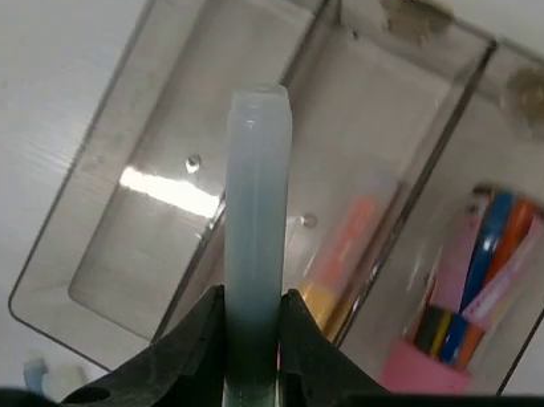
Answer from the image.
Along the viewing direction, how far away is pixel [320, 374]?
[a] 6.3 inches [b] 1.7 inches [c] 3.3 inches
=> c
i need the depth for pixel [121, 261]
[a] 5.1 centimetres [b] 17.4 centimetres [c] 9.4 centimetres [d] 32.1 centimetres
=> d
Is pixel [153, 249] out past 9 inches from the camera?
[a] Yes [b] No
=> a
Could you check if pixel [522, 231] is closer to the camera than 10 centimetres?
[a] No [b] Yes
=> a
